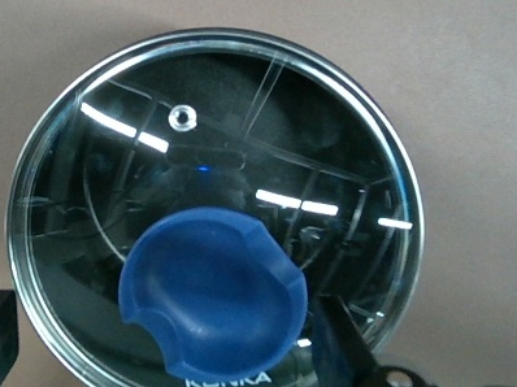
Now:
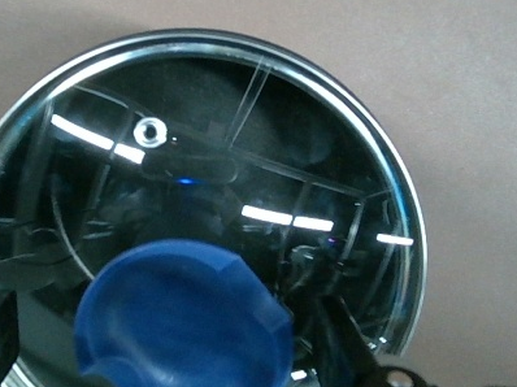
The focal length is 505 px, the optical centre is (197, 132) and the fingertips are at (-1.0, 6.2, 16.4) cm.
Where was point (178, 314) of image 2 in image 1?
[207, 272]
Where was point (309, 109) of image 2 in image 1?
[321, 100]
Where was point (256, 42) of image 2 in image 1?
[274, 39]
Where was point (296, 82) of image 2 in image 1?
[310, 76]
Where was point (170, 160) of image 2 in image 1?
[192, 148]
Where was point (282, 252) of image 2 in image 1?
[292, 232]
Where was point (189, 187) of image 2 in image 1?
[208, 172]
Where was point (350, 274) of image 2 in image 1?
[352, 254]
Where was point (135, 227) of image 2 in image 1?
[164, 204]
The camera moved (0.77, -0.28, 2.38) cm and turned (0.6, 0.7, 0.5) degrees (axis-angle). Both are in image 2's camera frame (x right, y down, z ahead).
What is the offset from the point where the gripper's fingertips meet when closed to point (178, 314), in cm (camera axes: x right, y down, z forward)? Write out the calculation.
Same point in image 1: (207, 272)
Lens distortion: small
Corrected for the turn = (207, 272) rotated by (-0.6, -0.7, -0.5) degrees = (202, 278)
Parallax in y = 278 - 314 = -36 px
Pixels from centre = 278 - 132 = 146 px
Depth = (focal length * move down - pixels from centre * move ahead) / parallax = (505 * (-0.28) - 146 * 2.38) / (-36) = (-141.4 - 347.48) / (-36) = -488.88 / (-36) = 13.6 cm
Right of the camera = (x - centre x) * depth / focal length = (178 - 197) * 13.6 / 505 = -0.5 cm
Down from the camera = (y - centre y) * depth / focal length = (314 - 132) * 13.6 / 505 = 4.9 cm
Offset = (right, down, depth) - fingertips = (-0.5, 4.9, 13.6) - (-1.0, 6.2, 16.4) = (0.5, -1.3, -2.8) cm
Would closing now pinch that exact spot? maybe
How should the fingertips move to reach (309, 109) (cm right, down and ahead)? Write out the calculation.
Same point in image 1: (321, 100)
Lens distortion: small
Corrected for the turn = (321, 100) rotated by (-0.6, -0.7, -0.5) degrees = (314, 104)
Parallax in x = 314 - 309 = 5 px, too small to triangulate
Depth by eye: about 18.2 cm
Right of the camera = (x - centre x) * depth / focal length = (309 - 197) * 18.2 / 505 = 4.0 cm
Down from the camera = (y - centre y) * depth / focal length = (109 - 132) * 18.2 / 505 = -0.8 cm
Offset = (right, down, depth) - fingertips = (4.0, -0.8, 18.2) - (-1.0, 6.2, 16.4) = (5.0, -7.0, 1.8) cm
Would closing now pinch that exact spot? no
